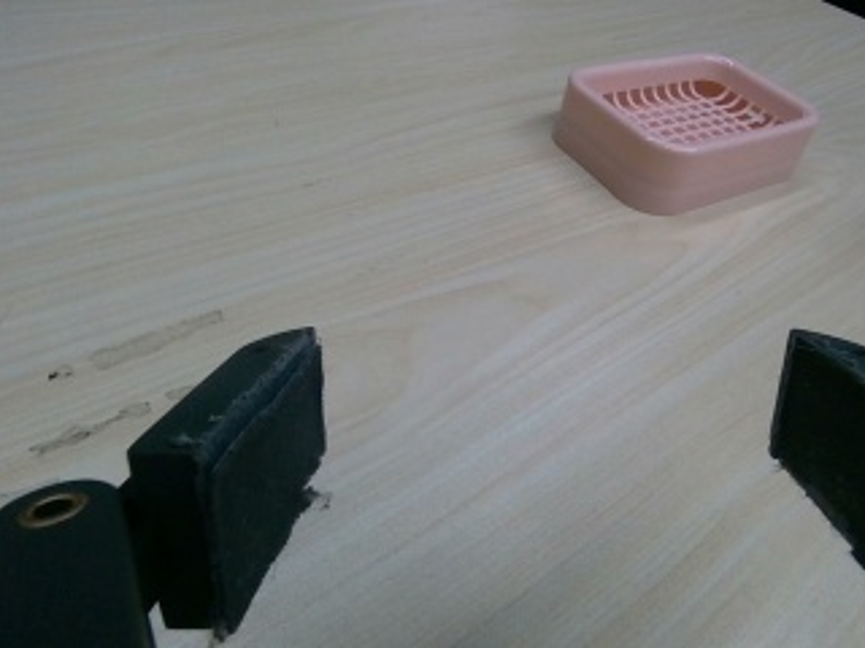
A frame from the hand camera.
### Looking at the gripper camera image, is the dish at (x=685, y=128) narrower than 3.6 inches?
Nope.

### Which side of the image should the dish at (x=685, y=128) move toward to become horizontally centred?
Left.

